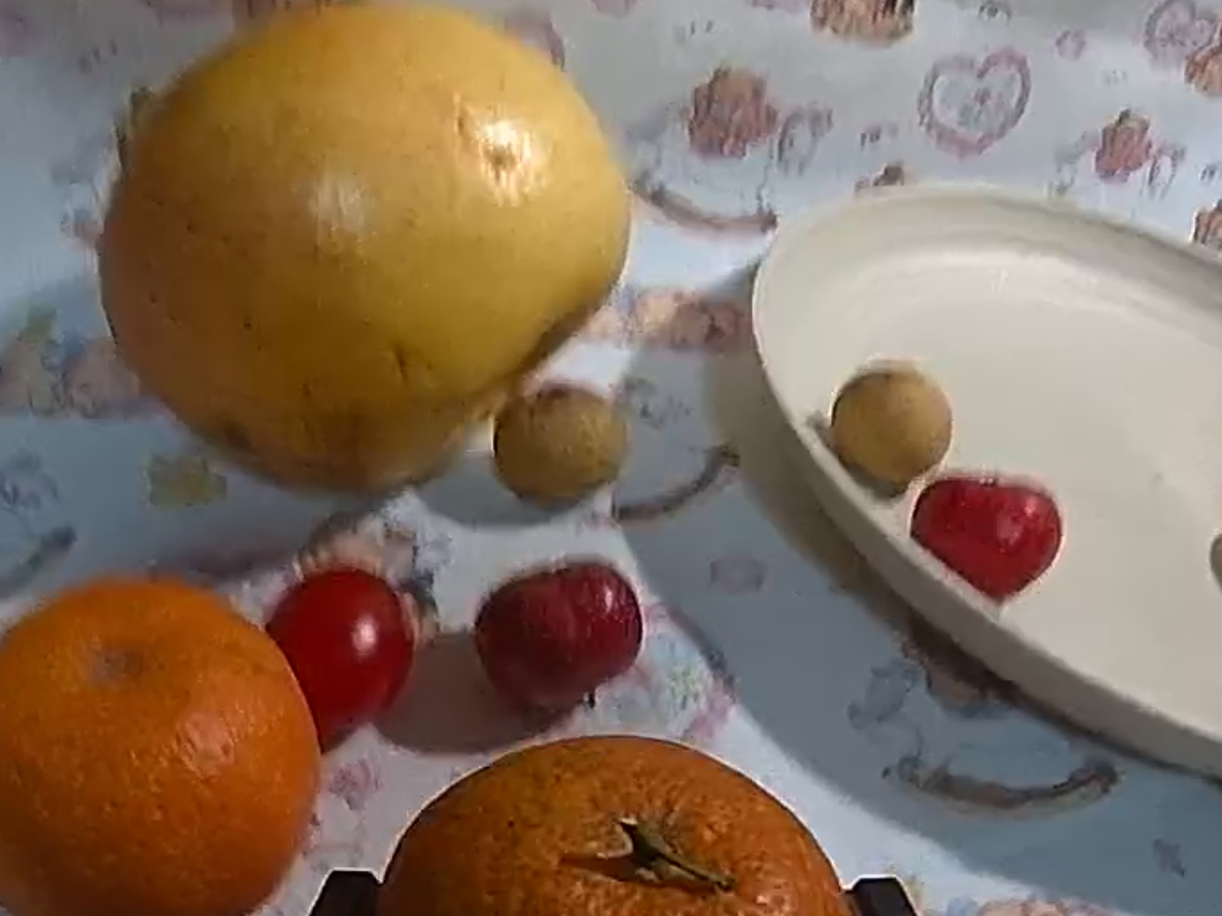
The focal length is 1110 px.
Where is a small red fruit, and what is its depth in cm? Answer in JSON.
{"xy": [557, 639], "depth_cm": 16.3}
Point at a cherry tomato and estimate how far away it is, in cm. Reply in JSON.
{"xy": [341, 648], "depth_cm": 16.0}
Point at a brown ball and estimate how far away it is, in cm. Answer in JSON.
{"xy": [560, 441], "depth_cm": 19.7}
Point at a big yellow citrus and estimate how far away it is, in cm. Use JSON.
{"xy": [368, 243], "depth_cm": 15.0}
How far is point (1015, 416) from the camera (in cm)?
23.6
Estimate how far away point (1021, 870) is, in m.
0.163
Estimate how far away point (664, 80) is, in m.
0.237
